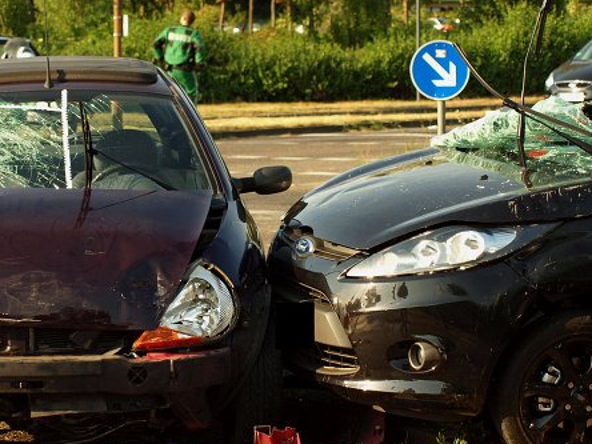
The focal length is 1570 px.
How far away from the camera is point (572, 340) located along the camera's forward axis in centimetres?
599

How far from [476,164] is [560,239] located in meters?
1.08

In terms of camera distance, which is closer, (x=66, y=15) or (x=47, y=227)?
(x=47, y=227)

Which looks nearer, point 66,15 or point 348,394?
point 348,394

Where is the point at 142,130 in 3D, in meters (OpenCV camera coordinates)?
(-0.70, -0.42, 7.15)

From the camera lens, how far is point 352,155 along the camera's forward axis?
23185 mm

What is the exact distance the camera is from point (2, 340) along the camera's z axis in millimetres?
5675

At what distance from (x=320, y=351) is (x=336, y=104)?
2994cm

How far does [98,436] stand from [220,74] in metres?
30.4

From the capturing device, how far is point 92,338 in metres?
5.71

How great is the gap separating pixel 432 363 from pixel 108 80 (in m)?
2.47

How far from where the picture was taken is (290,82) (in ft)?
121

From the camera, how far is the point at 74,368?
556 cm

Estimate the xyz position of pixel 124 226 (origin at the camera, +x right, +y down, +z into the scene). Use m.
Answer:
(-0.67, 0.02, 6.13)

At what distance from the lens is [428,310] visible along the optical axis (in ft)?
19.5

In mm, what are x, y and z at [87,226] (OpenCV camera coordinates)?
(-814, 15, 6099)

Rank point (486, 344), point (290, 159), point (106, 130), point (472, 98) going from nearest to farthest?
point (486, 344)
point (106, 130)
point (290, 159)
point (472, 98)

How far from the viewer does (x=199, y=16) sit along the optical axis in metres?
39.8

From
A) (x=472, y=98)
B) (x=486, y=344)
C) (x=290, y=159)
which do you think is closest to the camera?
(x=486, y=344)

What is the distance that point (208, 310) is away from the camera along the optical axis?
588 cm

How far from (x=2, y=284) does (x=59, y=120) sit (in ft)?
5.39

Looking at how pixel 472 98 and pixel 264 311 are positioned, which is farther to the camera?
pixel 472 98

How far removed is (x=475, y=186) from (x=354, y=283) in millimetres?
750
